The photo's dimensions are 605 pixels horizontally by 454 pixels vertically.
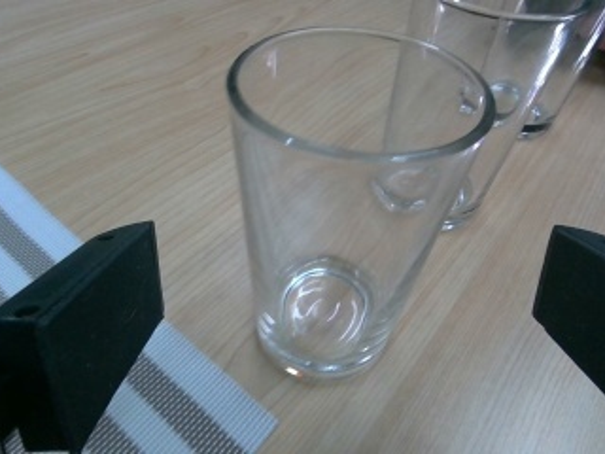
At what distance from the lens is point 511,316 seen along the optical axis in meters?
0.183

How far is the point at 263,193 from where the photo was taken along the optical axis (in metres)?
0.094

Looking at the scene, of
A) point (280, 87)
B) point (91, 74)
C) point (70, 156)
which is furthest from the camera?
point (91, 74)

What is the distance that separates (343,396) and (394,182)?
0.107 m

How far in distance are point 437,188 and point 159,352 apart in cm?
13.0

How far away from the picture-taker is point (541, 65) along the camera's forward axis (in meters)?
0.144

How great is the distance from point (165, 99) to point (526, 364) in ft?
0.879

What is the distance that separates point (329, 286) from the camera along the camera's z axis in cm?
11.3

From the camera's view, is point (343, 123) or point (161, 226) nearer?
point (343, 123)

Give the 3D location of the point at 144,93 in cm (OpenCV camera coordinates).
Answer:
(-11.2, -9.5, 29.2)

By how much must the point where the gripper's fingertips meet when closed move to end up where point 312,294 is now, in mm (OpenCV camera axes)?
(-9, 12, 4)

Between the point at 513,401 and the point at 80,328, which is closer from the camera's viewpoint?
the point at 80,328

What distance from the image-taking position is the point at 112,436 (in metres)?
0.144

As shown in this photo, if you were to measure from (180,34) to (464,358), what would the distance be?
0.337 m

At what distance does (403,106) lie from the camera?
0.458 ft

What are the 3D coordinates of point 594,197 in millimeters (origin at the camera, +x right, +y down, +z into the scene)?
(173, -17, 238)

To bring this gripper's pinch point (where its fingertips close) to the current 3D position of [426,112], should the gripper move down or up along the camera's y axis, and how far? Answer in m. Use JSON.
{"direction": "up", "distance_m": 0.044}

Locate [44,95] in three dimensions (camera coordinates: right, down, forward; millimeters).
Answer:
(-179, -91, 286)

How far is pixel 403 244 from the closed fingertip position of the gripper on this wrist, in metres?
0.019

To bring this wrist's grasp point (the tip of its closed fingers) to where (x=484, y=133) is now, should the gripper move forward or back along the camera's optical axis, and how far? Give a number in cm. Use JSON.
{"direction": "back", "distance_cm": 2.9}

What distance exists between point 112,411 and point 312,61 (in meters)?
0.141

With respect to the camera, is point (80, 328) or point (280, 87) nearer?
point (80, 328)

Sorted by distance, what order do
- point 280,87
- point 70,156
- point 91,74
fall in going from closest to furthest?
point 280,87, point 70,156, point 91,74

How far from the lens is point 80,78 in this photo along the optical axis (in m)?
0.303

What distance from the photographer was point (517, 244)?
0.211 m

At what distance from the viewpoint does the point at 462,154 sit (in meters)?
0.081

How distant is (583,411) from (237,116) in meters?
0.171
